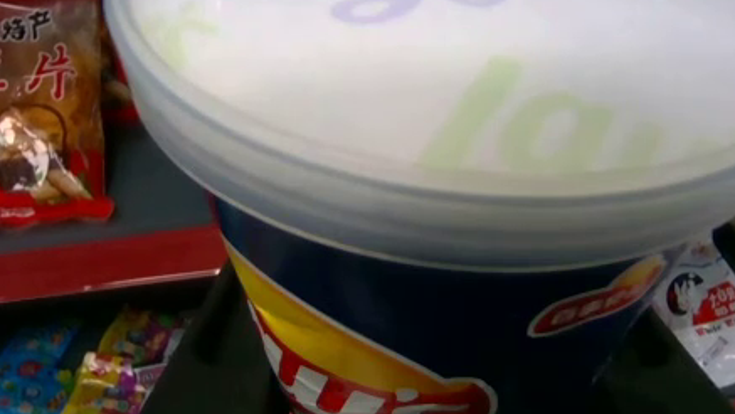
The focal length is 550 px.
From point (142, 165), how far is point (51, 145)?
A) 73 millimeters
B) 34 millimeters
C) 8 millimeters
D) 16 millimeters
A
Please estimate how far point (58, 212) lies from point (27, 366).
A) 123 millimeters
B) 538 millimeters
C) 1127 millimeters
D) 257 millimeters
B
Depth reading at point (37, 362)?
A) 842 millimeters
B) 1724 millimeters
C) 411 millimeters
A
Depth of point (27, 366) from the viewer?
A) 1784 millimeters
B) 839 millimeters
B
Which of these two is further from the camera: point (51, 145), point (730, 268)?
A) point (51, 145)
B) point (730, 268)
B
